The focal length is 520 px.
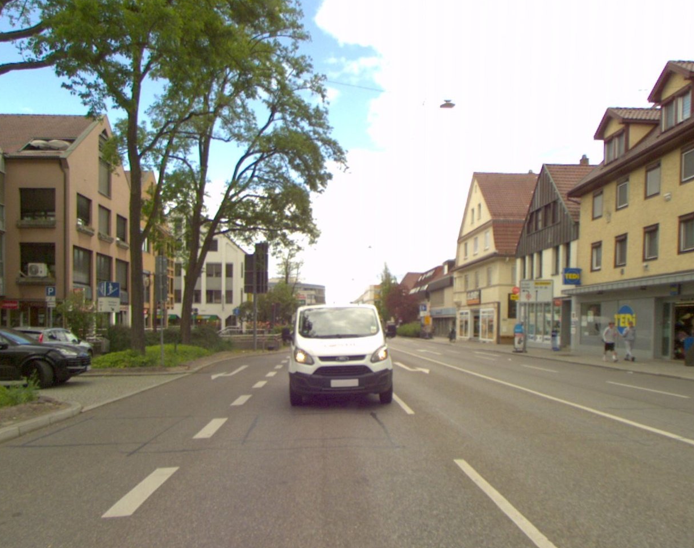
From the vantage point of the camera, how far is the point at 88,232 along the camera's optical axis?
108 feet

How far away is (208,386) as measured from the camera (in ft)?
46.2

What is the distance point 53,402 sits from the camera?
11.2m

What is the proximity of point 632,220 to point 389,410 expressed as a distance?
19.8 meters

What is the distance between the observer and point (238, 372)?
1811 cm

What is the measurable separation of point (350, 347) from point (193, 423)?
10.1ft

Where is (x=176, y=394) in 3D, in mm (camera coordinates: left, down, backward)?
(4372, 3080, -12760)

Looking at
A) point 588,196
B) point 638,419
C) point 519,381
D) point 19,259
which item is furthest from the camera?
point 19,259

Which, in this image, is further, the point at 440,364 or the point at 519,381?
the point at 440,364

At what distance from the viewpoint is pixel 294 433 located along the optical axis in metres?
7.81

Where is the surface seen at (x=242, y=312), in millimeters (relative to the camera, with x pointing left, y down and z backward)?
(11696, 4476, -56967)

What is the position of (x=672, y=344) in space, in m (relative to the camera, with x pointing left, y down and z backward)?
(-13.34, 3.01, -21.56)

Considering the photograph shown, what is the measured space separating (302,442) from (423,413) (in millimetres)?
3030

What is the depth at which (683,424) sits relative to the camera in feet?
27.2

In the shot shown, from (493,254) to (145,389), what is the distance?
111ft

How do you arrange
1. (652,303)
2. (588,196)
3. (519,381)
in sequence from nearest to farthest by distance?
1. (519,381)
2. (652,303)
3. (588,196)

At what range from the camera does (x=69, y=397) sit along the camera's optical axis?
12.1 meters

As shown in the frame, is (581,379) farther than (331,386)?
Yes

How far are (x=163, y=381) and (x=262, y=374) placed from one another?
3278 millimetres

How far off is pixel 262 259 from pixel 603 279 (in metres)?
18.2

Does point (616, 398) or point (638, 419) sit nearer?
point (638, 419)

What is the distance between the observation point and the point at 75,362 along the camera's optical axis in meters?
13.3

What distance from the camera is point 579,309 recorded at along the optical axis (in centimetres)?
2871
